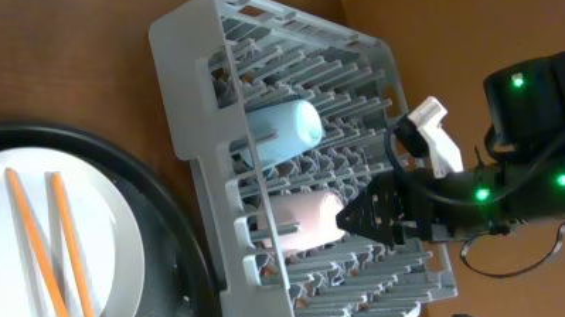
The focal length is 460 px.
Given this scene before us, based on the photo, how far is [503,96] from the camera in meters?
0.399

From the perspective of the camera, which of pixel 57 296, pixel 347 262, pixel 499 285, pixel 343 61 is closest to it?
pixel 57 296

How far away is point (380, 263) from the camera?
78.4 cm

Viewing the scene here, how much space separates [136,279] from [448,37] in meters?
0.766

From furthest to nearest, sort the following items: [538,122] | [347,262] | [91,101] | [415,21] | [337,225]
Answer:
[415,21] → [347,262] → [337,225] → [91,101] → [538,122]

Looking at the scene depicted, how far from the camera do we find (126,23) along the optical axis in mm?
508

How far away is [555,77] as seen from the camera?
15.17 inches

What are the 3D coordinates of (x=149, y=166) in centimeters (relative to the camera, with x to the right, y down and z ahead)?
(-14.2, 0.8, 47.9)

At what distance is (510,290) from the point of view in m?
0.856

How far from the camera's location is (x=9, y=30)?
0.388m

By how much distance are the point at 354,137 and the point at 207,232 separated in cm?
34.6

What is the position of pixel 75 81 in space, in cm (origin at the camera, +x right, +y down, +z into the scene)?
(-20.2, -7.6, 43.1)

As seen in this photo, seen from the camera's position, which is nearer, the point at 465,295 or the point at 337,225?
the point at 337,225

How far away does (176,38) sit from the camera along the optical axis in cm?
50.7

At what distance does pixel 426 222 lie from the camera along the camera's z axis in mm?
417

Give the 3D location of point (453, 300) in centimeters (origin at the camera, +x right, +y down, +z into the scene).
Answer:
(32.5, 27.3, 91.4)

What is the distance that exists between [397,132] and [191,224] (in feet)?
0.752

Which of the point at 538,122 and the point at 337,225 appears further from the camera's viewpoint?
the point at 337,225

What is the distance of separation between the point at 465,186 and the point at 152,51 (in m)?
0.359

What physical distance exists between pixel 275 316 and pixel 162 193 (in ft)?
0.548

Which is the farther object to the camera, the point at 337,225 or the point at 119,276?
the point at 337,225

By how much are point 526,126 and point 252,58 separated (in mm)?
332

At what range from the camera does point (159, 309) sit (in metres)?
0.434
